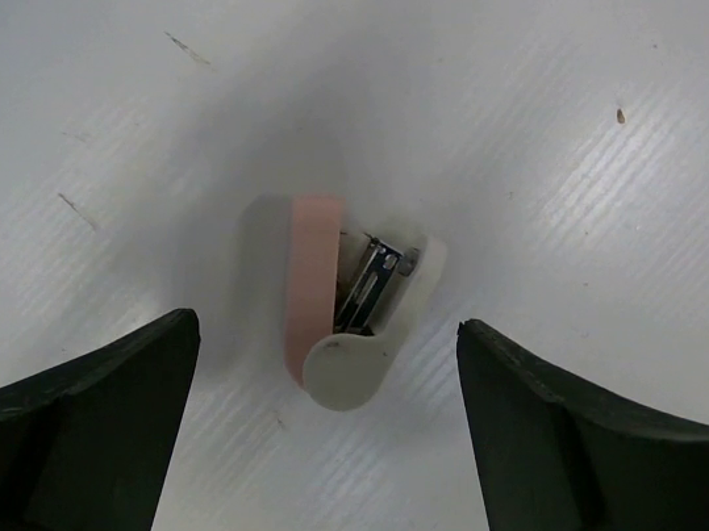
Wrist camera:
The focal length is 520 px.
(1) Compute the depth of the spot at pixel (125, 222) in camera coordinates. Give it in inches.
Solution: Roughly 6.8 in.
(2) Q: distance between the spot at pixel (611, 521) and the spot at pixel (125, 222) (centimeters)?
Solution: ~16.1 cm
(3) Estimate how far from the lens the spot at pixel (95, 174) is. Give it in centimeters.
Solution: 17.0 cm or so.
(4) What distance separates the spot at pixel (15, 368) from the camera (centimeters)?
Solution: It's roughly 17.4 cm from the lens.
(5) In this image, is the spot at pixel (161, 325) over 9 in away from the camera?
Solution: No
